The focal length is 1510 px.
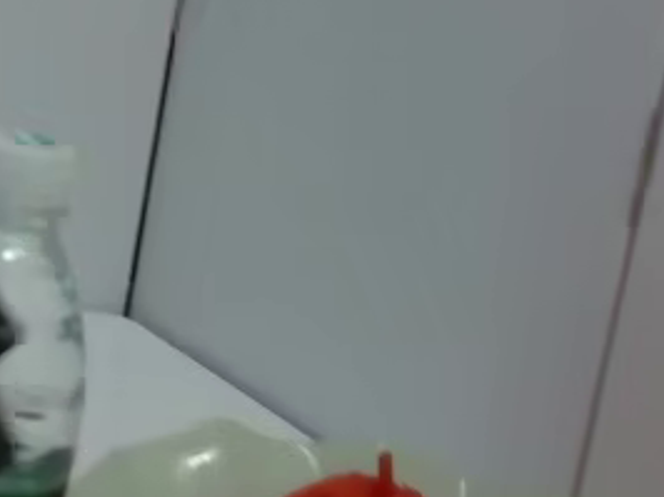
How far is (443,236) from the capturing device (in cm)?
71.8

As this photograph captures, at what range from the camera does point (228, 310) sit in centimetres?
87.1

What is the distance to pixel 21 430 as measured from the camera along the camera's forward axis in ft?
1.378

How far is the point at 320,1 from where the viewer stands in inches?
31.84

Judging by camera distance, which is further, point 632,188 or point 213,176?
point 213,176

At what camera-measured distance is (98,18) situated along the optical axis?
2.964 feet

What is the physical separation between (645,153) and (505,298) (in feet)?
0.326

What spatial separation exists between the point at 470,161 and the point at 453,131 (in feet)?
0.064

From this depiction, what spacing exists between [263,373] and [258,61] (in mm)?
176

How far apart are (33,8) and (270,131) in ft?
0.547

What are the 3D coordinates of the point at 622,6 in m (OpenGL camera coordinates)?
(0.119, 0.100, -0.632)

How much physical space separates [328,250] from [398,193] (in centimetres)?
6.3

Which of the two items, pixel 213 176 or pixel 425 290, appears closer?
pixel 425 290

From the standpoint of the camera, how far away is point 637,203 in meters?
0.622

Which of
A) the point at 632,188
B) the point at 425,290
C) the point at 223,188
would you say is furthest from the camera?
the point at 223,188

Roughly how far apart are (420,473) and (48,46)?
16.07 inches

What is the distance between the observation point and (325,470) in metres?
0.601

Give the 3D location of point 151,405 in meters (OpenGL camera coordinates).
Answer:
(-0.094, -0.082, -0.791)

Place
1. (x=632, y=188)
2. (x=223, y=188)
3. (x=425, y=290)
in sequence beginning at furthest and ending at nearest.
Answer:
(x=223, y=188), (x=425, y=290), (x=632, y=188)

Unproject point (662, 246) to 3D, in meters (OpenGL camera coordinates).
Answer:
(0.129, 0.002, -0.612)

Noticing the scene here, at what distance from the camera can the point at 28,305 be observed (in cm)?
42.4

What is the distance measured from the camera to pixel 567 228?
2.142ft

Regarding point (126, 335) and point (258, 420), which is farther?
point (126, 335)
